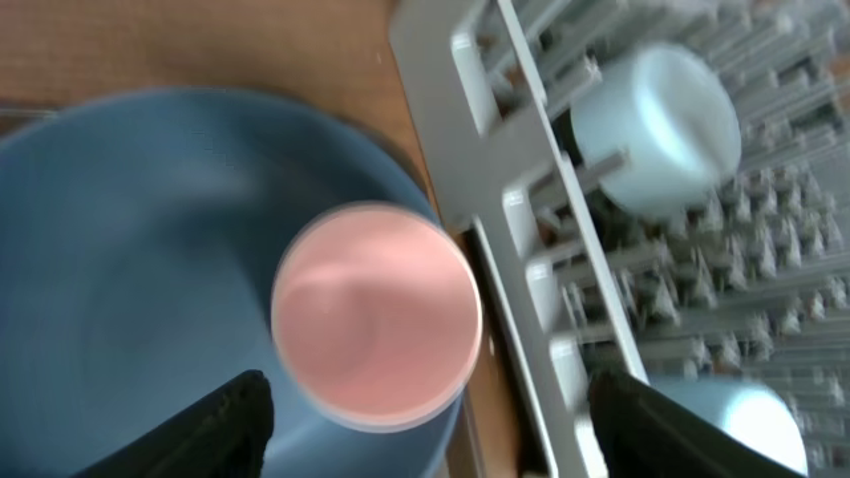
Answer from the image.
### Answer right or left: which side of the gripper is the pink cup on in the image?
left

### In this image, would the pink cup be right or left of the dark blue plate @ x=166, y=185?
right

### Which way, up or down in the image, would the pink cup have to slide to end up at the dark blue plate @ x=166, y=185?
up

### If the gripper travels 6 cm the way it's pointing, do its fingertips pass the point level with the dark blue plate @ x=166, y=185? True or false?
false

